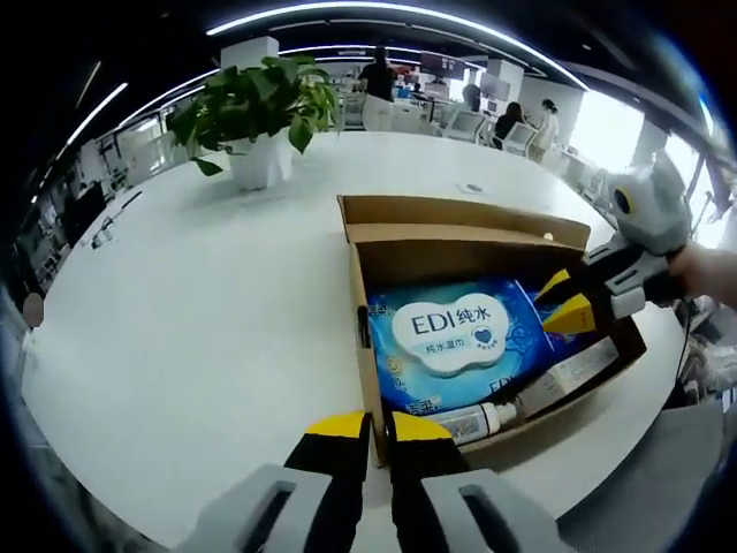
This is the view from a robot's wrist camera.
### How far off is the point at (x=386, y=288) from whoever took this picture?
8.8 in.

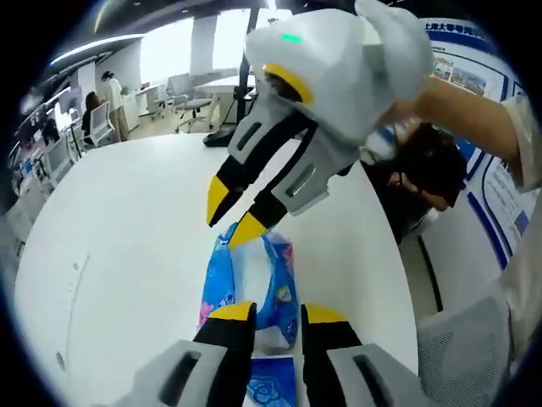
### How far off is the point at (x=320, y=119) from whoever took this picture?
3.3 in.

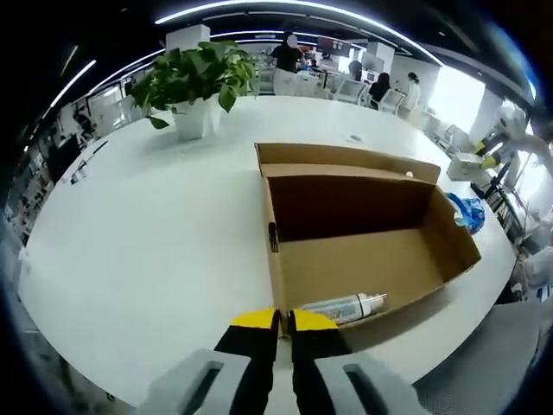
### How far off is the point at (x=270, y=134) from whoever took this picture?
18.3 in.

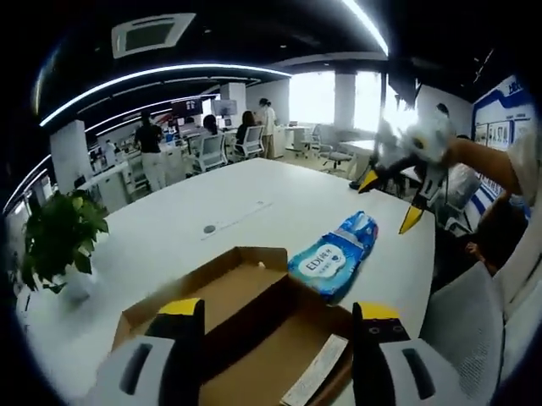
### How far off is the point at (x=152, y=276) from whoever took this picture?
13.9 in.

